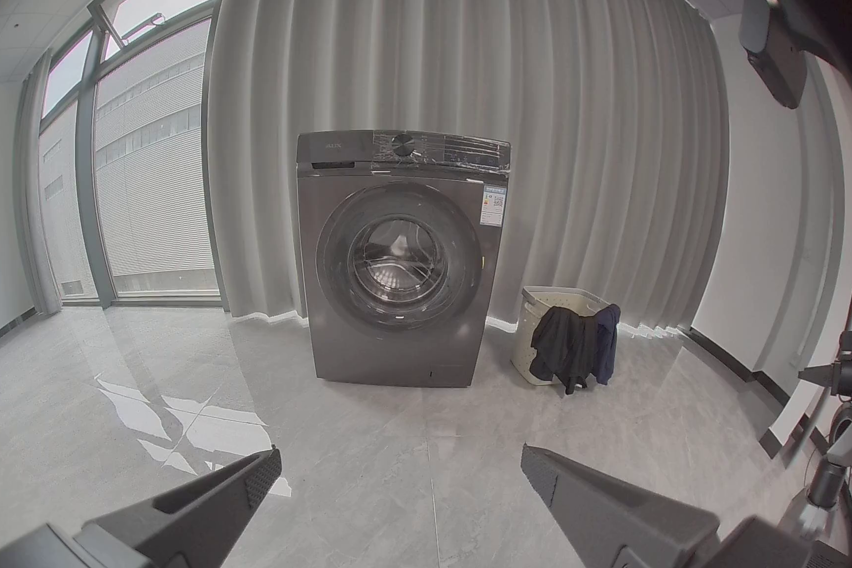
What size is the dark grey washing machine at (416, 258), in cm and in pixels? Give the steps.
Physical size ≈ 58.3 cm
Edges: (301, 255), (496, 261)
Apparent size = √((496 - 301)² + (261 - 255)²) = 195 px
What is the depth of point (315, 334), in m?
0.866
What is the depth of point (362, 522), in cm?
51.4
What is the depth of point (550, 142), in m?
0.958
